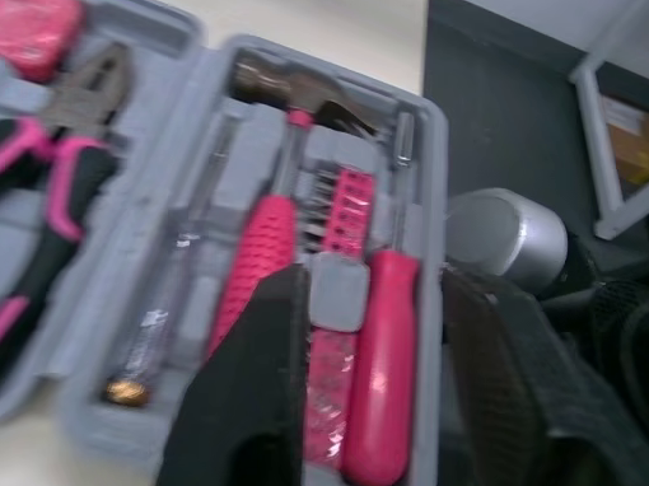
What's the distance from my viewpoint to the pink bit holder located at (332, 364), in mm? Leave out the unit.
179
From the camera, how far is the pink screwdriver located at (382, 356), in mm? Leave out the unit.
179
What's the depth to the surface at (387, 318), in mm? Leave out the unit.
188
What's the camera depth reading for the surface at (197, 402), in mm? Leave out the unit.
63
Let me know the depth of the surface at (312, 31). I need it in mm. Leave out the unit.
306
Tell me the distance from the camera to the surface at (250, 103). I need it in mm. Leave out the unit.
239
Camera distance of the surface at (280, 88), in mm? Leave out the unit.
240
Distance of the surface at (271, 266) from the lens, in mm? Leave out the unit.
189
